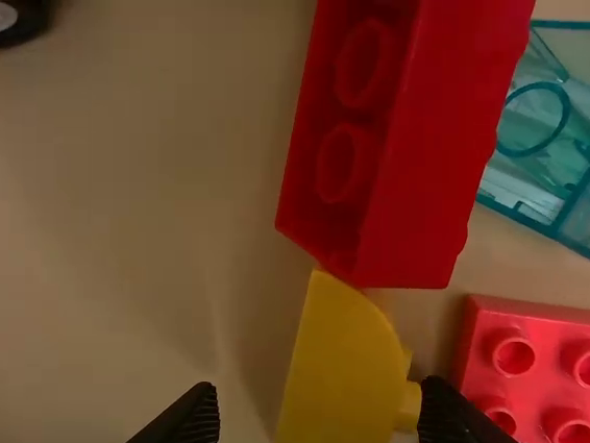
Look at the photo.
Reading the photo as a north-up map, which of the red block at column 404, row 85 or the yellow curved block at column 348, row 367 would you reach first when walking in from its southern edge? -> the yellow curved block
For the longest reach from an image edge to the red block at column 404, row 85, should the arm enter from the left or right edge? -> left
For a narrow frame that holds only half the photo, left or right, which half should go in so the red block at column 404, row 85 is included? -> right
